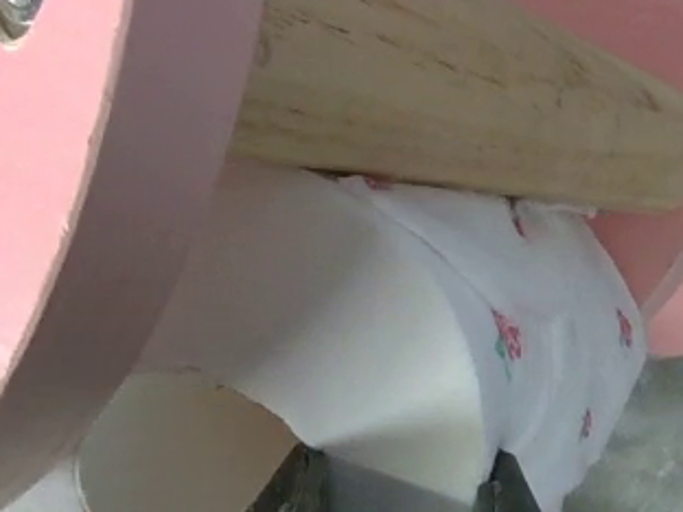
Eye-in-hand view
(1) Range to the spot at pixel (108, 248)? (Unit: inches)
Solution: ~3.6 inches
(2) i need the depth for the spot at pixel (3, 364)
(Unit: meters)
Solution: ~0.095 meters
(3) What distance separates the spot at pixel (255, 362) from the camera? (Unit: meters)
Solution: ~0.136 meters
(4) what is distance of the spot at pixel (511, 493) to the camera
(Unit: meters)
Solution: ~0.116 meters
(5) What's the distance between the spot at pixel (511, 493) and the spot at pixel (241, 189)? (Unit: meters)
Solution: ~0.054 meters
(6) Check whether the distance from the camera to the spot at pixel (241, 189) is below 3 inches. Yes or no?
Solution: no
